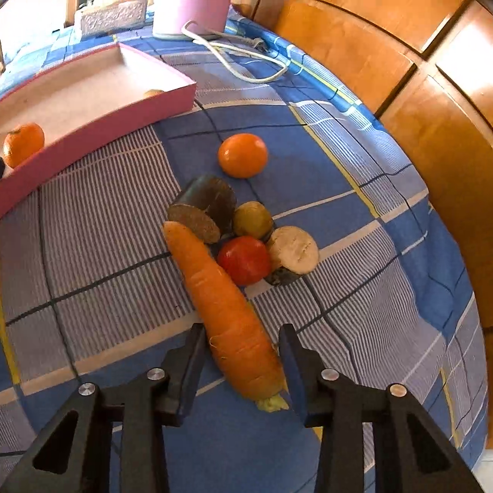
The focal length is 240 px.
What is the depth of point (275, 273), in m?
0.14
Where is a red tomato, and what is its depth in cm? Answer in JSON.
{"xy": [243, 260], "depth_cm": 12.9}
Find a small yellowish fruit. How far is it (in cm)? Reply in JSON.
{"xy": [253, 220], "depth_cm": 13.9}
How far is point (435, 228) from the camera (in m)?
0.21
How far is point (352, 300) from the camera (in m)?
0.16
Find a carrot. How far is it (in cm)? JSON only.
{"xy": [226, 310], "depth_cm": 11.0}
